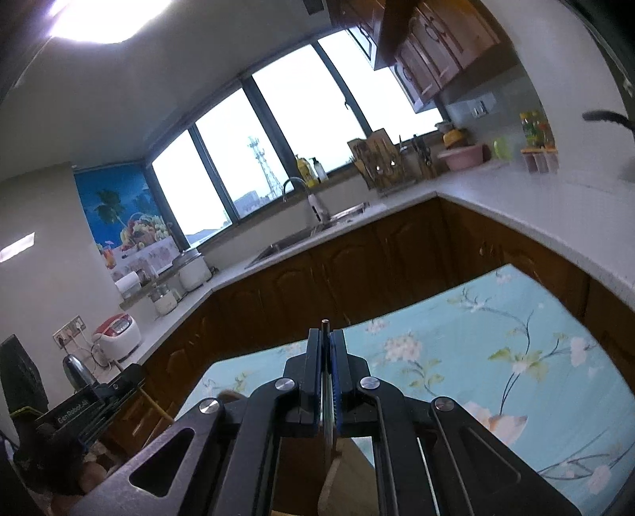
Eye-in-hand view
- the surface at (x=352, y=332) distance from viewpoint: 46 centimetres
- the surface at (x=206, y=120) camera depth: 177 centimetres
- Distance (the surface at (x=352, y=332), the surface at (x=328, y=155)): 173 centimetres
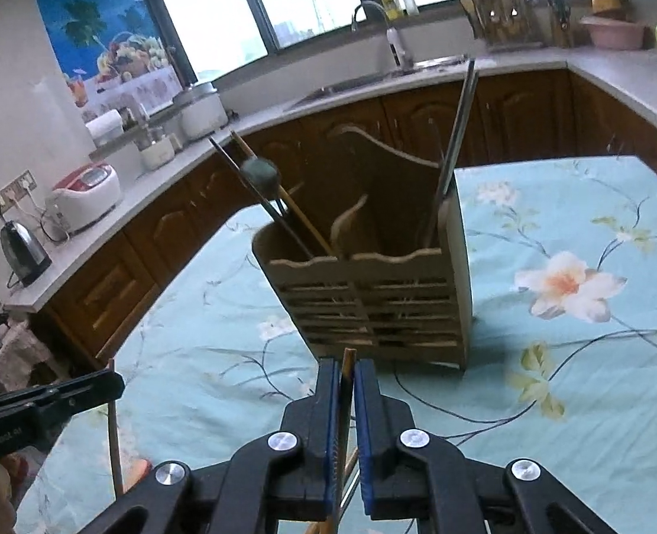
- the surface at (x=427, y=428) distance from viewpoint: 24 centimetres
- the surface at (x=123, y=356) camera depth: 47 centimetres
- Distance (the surface at (x=246, y=459), the surface at (x=539, y=445)): 22 centimetres
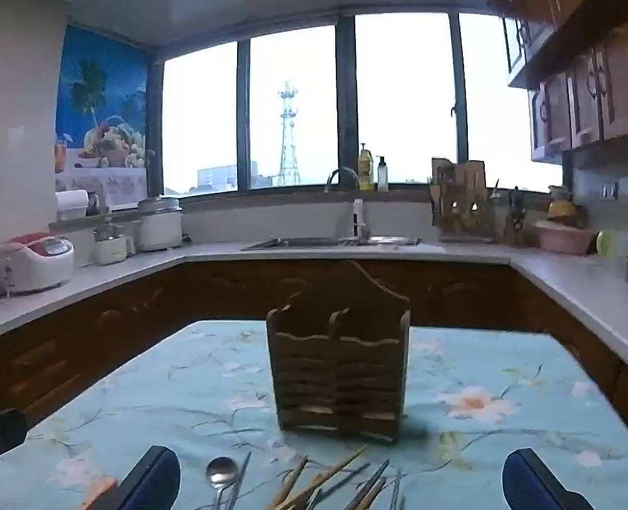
- the surface at (x=504, y=35) distance from viewpoint: 189 centimetres
- the surface at (x=106, y=99) camera depth: 188 centimetres
- Distance (the surface at (x=503, y=322), the surface at (x=456, y=189)): 75 centimetres
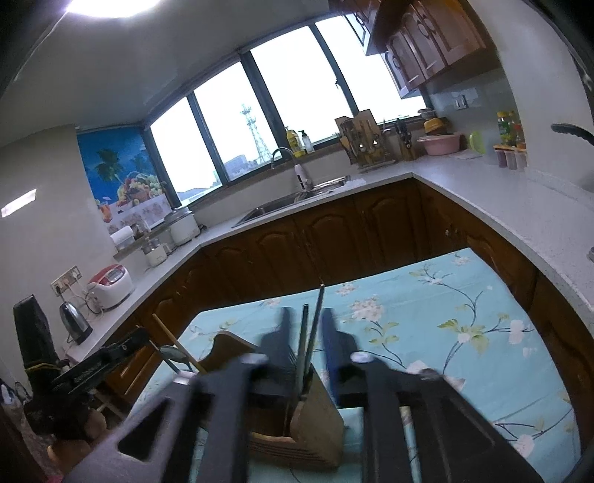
- the surface at (x=243, y=351) distance from viewpoint: 19 centimetres
- the surface at (x=127, y=117) camera depth: 146 centimetres
- Distance (the surface at (x=440, y=340), the surface at (x=243, y=351)): 28 centimetres
